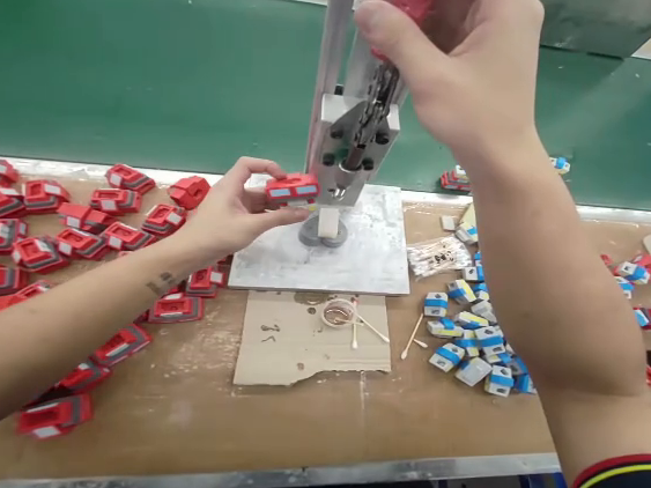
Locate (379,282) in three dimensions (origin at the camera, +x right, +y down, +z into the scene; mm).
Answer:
(62, 58, 407)

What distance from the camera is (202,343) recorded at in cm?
37.7

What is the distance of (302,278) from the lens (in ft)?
1.315

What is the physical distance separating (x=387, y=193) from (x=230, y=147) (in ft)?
2.023

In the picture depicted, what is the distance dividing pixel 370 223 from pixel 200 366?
277mm

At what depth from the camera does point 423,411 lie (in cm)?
36.4

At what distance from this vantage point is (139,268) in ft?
0.907

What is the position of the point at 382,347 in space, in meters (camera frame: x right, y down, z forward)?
(0.062, 0.148, 0.385)

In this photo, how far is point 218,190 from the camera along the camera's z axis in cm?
31.4

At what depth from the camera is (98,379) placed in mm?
341

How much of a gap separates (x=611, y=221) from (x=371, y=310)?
1.385 ft

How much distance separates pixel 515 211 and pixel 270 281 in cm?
27.1

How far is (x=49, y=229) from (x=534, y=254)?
0.470 m

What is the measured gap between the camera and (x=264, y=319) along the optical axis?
389mm

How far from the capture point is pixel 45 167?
0.459 m

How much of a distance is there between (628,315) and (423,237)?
26.9cm

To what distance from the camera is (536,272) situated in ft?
0.663

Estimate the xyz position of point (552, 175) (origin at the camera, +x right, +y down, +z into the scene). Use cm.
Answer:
(12.0, -4.8, 18.3)
